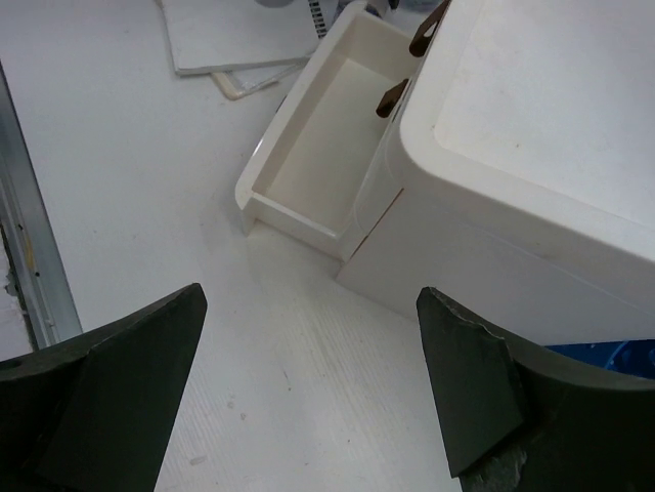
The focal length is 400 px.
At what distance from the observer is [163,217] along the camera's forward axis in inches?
15.96

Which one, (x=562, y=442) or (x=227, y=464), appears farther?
(x=227, y=464)

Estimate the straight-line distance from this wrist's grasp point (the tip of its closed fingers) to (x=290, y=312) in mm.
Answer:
254

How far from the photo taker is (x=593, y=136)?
20.2 cm

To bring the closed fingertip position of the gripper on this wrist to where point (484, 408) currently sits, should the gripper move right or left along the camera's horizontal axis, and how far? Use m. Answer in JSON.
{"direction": "right", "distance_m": 0.042}

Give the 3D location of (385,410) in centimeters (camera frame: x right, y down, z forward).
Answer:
(5.5, 15.2, 38.4)

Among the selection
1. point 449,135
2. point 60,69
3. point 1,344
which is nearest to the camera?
point 449,135

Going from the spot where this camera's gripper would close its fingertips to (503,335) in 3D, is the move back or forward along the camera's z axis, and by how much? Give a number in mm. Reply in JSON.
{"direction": "back", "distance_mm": 50}

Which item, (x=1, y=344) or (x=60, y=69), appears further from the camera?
(x=60, y=69)

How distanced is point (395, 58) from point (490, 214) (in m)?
0.34

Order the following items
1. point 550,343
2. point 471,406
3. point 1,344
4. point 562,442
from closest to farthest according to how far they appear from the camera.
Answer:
1. point 562,442
2. point 471,406
3. point 550,343
4. point 1,344

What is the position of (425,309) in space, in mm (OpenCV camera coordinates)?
(35, 20, 143)

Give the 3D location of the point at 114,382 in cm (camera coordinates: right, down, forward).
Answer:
(-4.7, 2.9, 8.7)

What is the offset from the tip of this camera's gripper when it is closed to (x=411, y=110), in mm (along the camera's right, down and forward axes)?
(45, -81, 32)

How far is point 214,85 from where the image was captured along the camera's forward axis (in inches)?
17.83

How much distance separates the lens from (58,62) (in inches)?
17.17

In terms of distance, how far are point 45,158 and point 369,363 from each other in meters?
0.39

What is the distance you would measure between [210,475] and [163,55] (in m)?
0.44

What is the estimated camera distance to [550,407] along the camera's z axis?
0.07m

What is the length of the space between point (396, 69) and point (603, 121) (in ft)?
1.01

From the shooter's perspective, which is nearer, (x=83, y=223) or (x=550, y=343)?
(x=550, y=343)

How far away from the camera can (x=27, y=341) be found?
355 millimetres

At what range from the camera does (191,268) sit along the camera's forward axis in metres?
0.40

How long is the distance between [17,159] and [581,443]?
0.52m

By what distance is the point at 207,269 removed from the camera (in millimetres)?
398

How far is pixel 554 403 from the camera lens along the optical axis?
6.3cm

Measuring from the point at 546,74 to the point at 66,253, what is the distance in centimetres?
41.8
